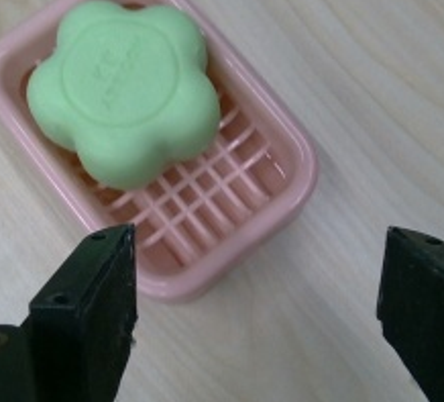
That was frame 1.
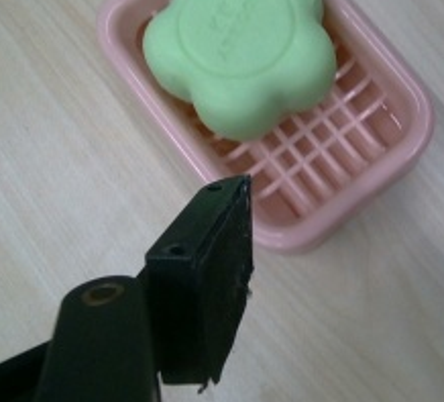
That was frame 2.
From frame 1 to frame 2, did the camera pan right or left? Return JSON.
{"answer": "left"}

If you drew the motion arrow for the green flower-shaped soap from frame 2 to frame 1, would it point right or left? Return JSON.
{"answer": "left"}

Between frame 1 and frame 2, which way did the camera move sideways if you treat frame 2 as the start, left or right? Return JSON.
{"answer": "right"}

